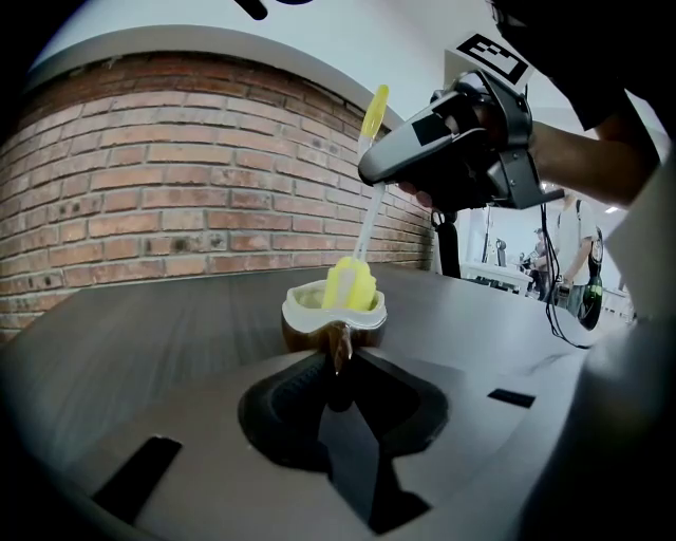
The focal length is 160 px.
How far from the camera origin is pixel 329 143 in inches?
19.26

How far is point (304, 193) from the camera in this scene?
0.48 metres

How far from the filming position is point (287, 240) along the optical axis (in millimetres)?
484

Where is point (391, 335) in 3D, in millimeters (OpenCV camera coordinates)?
(70, 90, 201)

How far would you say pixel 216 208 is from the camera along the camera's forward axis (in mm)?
337

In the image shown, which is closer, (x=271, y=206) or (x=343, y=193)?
(x=271, y=206)

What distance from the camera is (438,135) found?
0.08 metres

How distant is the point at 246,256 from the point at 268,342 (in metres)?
0.33

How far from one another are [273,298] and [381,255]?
626 mm

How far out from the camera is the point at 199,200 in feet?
1.00

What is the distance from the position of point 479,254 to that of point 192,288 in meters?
2.46

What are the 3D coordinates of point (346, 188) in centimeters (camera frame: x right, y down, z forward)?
(2.9, -31.9, 58.3)

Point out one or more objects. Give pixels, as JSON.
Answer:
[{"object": "cup", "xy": [317, 309]}]

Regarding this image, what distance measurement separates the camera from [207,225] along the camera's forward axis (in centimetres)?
33.3

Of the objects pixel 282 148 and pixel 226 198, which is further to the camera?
pixel 282 148

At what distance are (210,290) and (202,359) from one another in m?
0.22

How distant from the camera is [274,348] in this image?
0.540 ft

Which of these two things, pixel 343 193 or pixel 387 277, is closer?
pixel 387 277
